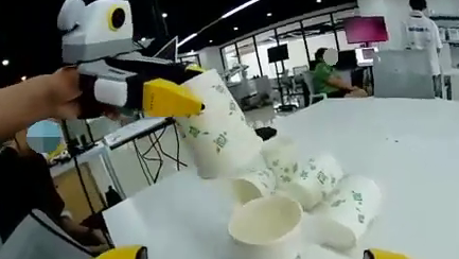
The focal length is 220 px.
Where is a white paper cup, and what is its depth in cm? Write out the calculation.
Pixel: (217, 135)
Endpoints: (187, 143), (239, 109)
Size in the image = sqrt((239 - 187)^2 + (143 - 109)^2) = 62 px
True size: about 5.5 cm
Depth = focal length * true size / size in the image = 220 * 5.5 / 62 = 19.5 cm
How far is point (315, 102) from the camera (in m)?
2.568
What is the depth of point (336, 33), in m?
4.768
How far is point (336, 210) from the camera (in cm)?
24.6
